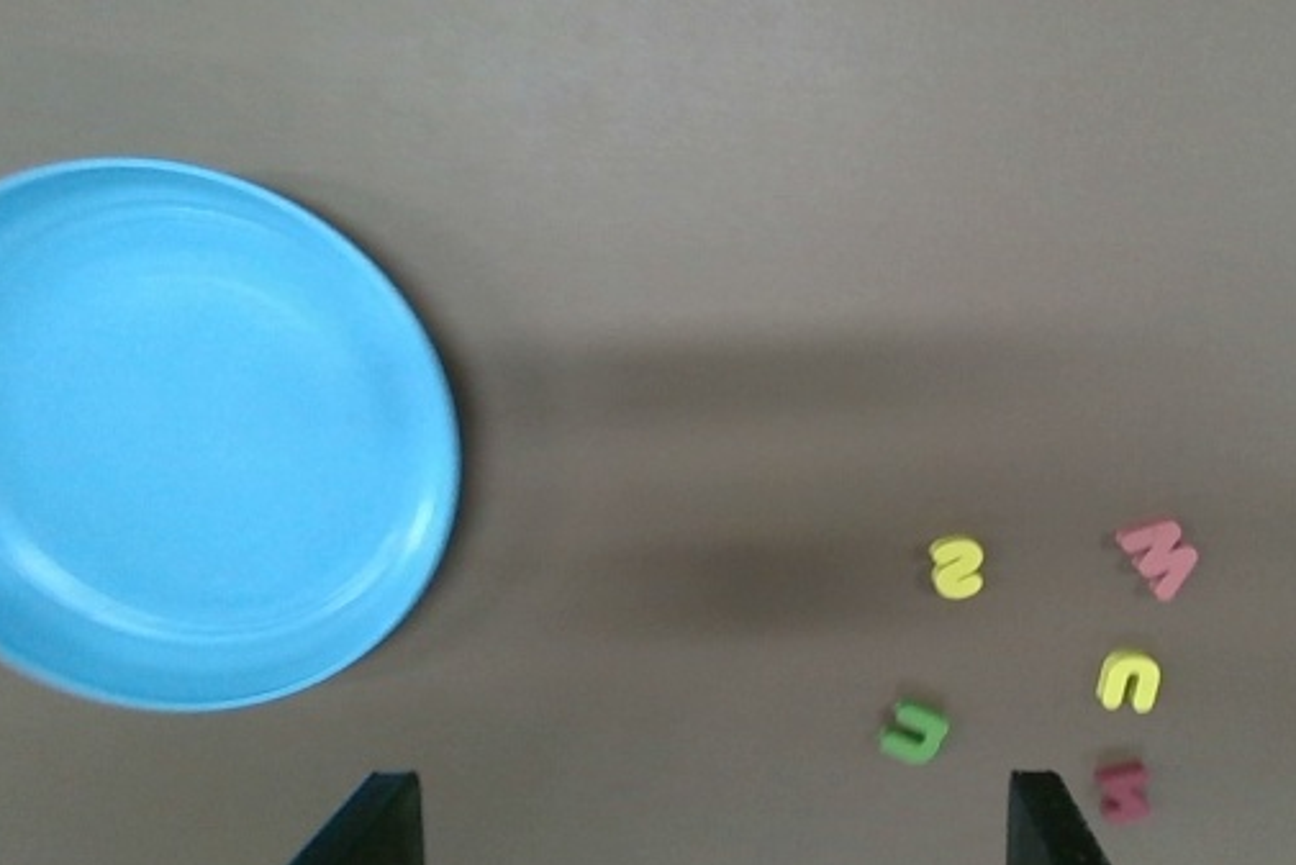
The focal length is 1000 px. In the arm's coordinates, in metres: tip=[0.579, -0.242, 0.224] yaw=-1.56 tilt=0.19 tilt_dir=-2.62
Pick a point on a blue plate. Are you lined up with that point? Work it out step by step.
Blue plate: at (204, 432)
Going straight down, the gripper lands at: (698, 433)
Offset right in the image ≈ -0.180 m
Offset up in the image ≈ 0.010 m
Image right, in the arm's axes = (cos(yaw), sin(yaw)) = (cos(-1.56), sin(-1.56)) = (0.011, -1.000)
Image up, in the arm's axes = (-sin(yaw), cos(yaw)) = (1.000, 0.011)
Move = offset right · image right + offset up · image up = -0.180 · (0.011, -1.000) + 0.010 · (1.000, 0.011) = (0.008, 0.180) m
New position = tip + move = (0.579, -0.242) + (0.008, 0.180) = (0.587, -0.062) m
Distance to move = √(0.008² + 0.180²) = 0.180 m
Lined up (within 0.02 m)? 0.180 ≥ 0.02, so no
